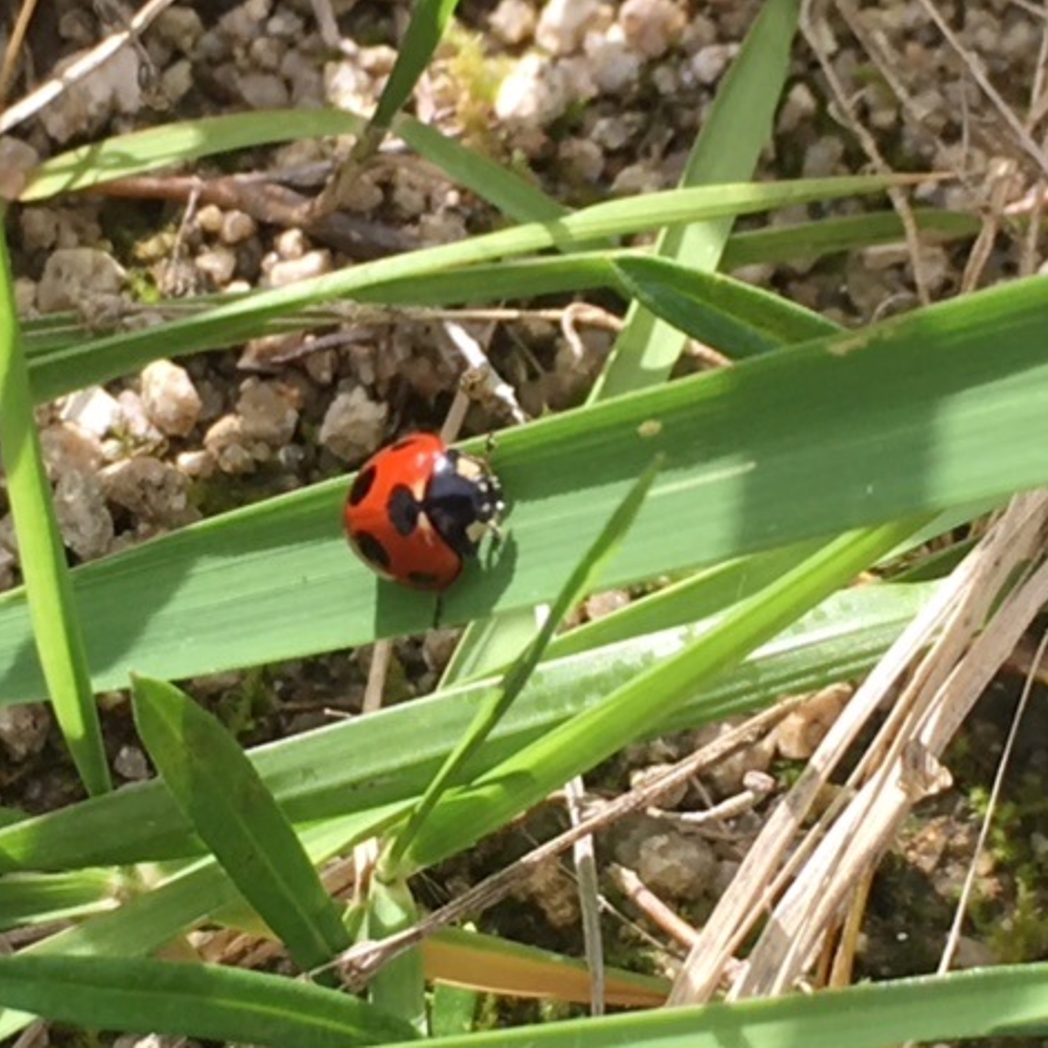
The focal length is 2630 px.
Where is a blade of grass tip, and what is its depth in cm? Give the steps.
Position in the image: (641, 697)
Opposite edges: (401, 866), (922, 519)
Size in pixels = sqrt((922 - 401)^2 + (866 - 519)^2) = 626 px
True size: about 2.8 cm
Distance = focal length * true size / size in pixels = 2630 * 2.8 / 626 = 11.8 cm
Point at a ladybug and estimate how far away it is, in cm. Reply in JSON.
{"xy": [421, 510], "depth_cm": 12.1}
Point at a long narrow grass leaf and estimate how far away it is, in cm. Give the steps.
Position in the image: (239, 822)
Opposite edges: (141, 677), (330, 960)
Size in pixels = sqrt((330 - 141)^2 + (960 - 677)^2) = 340 px
True size: about 1.4 cm
Distance = focal length * true size / size in pixels = 2630 * 1.4 / 340 = 10.8 cm
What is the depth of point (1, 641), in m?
0.124
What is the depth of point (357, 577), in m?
0.123
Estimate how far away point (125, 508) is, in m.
0.141
